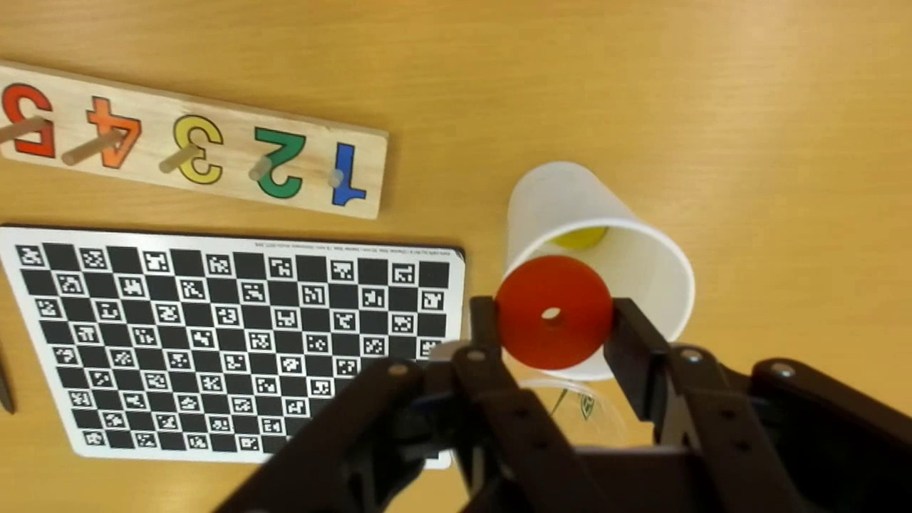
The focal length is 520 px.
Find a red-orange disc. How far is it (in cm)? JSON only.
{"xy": [549, 337], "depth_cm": 16.7}
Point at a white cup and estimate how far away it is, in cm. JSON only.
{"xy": [561, 201], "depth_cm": 24.3}
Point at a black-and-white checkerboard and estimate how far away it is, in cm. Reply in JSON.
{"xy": [207, 333], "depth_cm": 36.4}
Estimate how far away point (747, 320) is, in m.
0.373
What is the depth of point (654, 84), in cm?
28.8
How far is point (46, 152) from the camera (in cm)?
29.7
